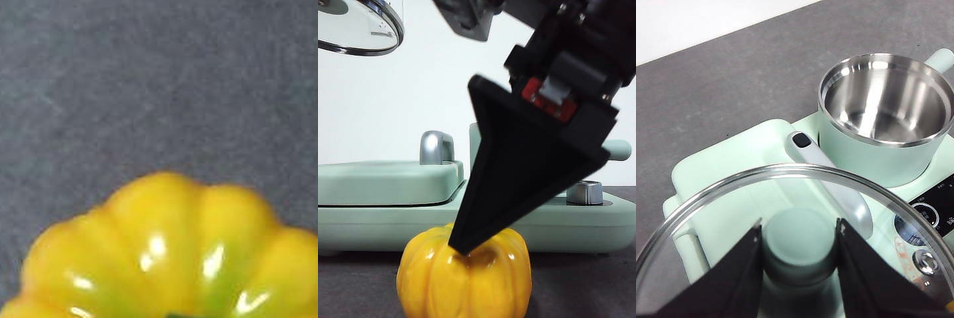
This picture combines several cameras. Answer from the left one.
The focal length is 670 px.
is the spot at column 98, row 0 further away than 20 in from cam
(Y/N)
N

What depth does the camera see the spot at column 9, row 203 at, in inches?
Estimated at 7.5 in.

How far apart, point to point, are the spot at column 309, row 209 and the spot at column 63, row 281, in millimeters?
Around 89 mm.

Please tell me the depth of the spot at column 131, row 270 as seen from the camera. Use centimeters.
The depth is 12.1 cm.

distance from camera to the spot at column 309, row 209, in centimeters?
Close to 18.7 cm.

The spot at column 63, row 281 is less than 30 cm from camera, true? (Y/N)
Y

